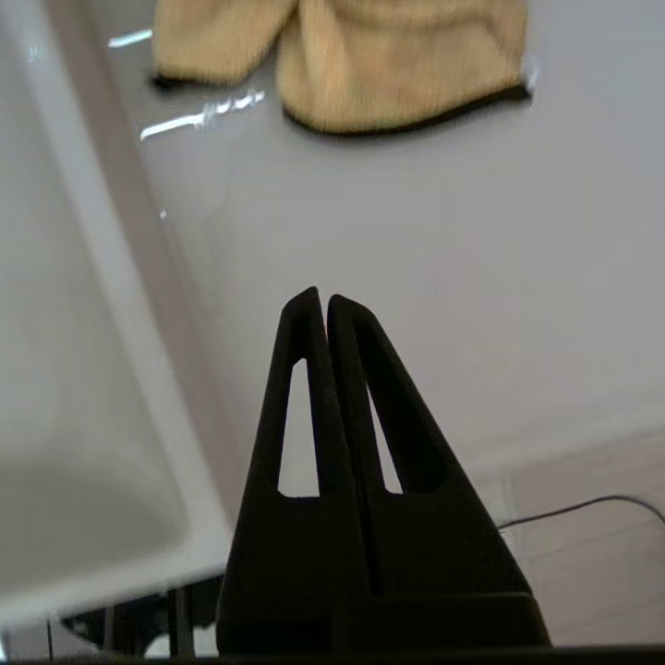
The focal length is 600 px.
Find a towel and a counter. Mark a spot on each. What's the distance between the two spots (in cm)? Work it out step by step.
Towel: pixel (340, 55), depth ~ 25.1 cm
Counter: pixel (525, 232), depth ~ 28.3 cm
Gap in the image plane ~ 11.4 cm
Depth gap = 28.3 - 25.1 = 3.2 cm
Distance = sqrt(gap in the image plane**2 + depth gap**2) = sqrt(11.4**2 + 3.2**2) = 11.8 cm
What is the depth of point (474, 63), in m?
0.253
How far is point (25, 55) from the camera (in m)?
0.217
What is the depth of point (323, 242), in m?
0.283
